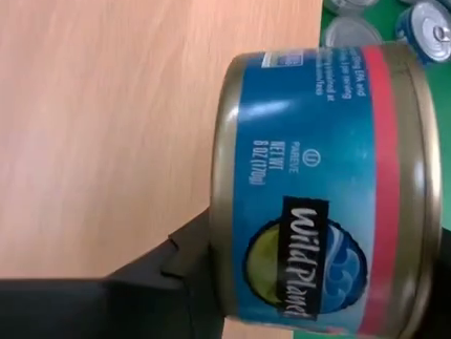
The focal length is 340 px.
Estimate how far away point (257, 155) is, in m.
0.065
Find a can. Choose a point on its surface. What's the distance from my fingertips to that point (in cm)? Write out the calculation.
Where the fingertips would meet: pixel (300, 212), depth ≈ 11.0 cm
Can: pixel (328, 187), depth ≈ 6.2 cm
Ahead = object depth − fingertip depth = 6.2 − 11.0 = -4.8 cm
Right of the fingertips ≈ 0.1 cm
Down from the fingertips ≈ -1.3 cm
Distance = √(ahead² + right² + down²) = √((-4.8)² + 0.1² + (-1.3)²) = 5.0 cm
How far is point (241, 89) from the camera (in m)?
0.072
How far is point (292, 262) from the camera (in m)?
0.064
